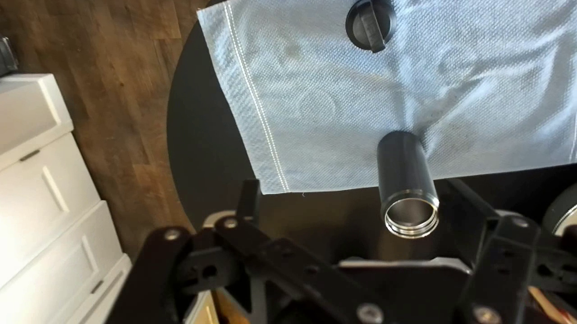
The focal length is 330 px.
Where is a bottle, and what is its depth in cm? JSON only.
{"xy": [400, 164], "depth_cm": 53.7}
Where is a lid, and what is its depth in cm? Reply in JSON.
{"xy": [377, 27], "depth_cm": 47.1}
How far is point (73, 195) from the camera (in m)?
1.822
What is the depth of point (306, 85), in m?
0.617
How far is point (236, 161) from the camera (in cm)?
74.0
